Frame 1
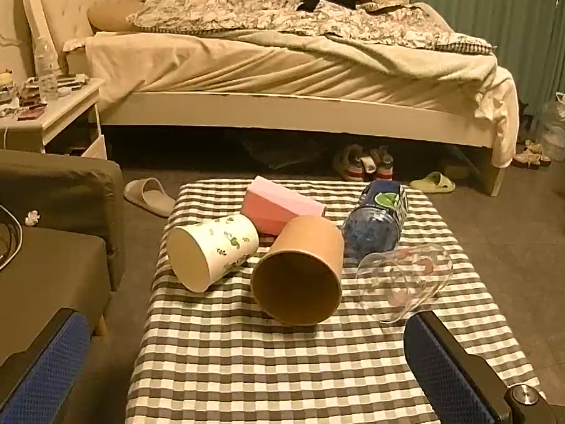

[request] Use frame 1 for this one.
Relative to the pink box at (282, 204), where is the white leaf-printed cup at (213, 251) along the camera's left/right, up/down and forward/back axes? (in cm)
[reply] Left: 7.4 cm, down: 4.6 cm, back: 8.5 cm.
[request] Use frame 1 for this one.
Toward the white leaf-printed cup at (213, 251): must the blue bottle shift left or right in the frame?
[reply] Left.
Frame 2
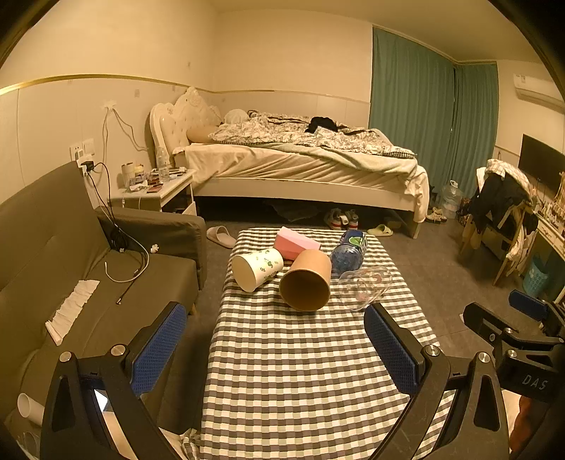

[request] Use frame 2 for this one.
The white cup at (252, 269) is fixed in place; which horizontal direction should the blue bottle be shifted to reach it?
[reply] Left.
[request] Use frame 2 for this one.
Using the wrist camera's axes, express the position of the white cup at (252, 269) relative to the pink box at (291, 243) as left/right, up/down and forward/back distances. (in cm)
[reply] Left: 7.4 cm, down: 4.2 cm, back: 9.5 cm.
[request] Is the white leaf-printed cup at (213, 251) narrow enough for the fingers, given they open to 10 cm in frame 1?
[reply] Yep.
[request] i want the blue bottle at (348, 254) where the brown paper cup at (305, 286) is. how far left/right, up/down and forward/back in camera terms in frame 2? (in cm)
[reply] Left: 9.7 cm, down: 5.4 cm, back: 4.5 cm.
